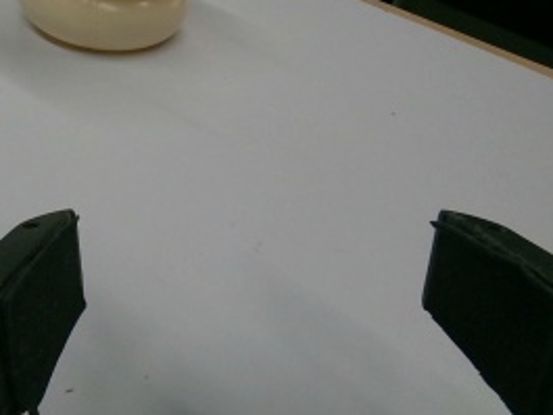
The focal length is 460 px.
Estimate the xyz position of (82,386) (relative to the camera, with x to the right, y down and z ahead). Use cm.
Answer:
(-5.7, 5.3, 12.5)

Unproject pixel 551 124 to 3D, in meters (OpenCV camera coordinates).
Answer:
(0.187, -0.057, 0.341)

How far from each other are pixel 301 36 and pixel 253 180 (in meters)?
0.17

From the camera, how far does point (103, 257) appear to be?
159 millimetres

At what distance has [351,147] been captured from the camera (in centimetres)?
25.4

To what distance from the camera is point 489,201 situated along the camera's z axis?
9.95 inches

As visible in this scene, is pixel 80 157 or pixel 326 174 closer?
pixel 80 157

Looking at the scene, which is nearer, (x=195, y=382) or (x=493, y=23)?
(x=195, y=382)

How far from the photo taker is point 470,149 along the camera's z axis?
286 mm

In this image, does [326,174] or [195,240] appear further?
[326,174]

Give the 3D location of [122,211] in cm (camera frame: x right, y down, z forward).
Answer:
(-6.3, 0.2, 17.8)

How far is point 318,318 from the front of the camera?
0.551 feet

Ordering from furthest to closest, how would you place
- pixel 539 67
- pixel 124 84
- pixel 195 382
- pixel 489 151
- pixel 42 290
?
pixel 539 67 → pixel 489 151 → pixel 124 84 → pixel 195 382 → pixel 42 290

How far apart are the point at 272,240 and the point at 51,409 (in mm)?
103

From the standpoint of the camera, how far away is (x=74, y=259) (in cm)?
8.8

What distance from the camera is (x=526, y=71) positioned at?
401mm

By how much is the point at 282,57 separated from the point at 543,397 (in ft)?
0.89

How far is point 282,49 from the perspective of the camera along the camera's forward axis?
0.32 metres

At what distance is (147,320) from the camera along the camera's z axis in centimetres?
14.7

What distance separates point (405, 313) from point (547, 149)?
0.636ft

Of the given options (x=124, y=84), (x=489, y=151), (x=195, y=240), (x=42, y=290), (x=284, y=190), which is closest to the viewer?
(x=42, y=290)

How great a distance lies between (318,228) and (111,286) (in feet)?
0.30

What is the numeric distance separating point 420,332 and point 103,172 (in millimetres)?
144
